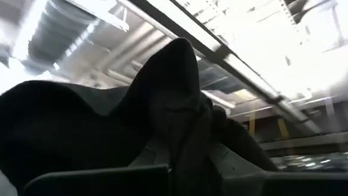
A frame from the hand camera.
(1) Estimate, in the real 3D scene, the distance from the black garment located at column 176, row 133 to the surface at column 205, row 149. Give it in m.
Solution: about 0.020 m
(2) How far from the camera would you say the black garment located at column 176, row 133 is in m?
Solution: about 0.092 m
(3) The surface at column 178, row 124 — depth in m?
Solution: about 0.094 m
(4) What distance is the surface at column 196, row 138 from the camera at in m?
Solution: about 0.087 m
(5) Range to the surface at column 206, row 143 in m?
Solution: about 0.082 m
